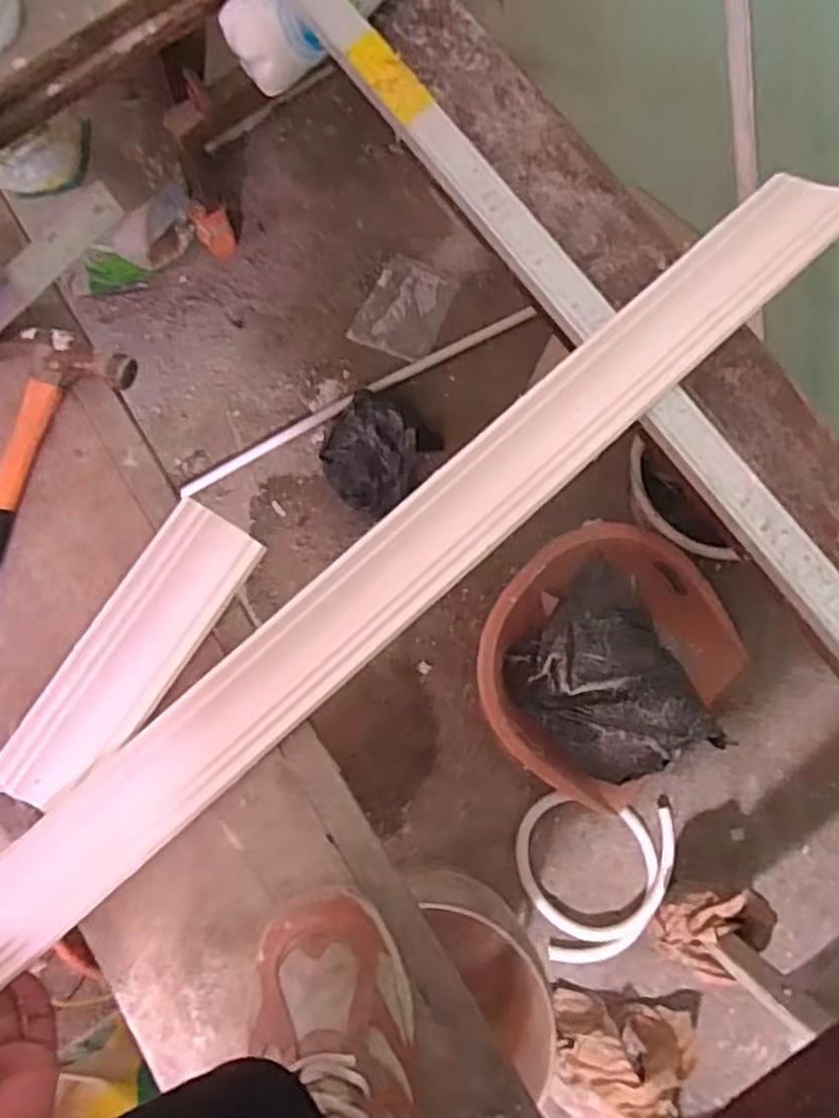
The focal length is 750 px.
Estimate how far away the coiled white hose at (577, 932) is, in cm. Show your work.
Endpoints: (558, 792), (558, 963)
True size ≈ 28.7 cm
Size in pixels = 963 − 792 = 171 px
Depth = focal length × true size ÷ size in pixels = 750 × 28.7 ÷ 171 = 125.9 cm
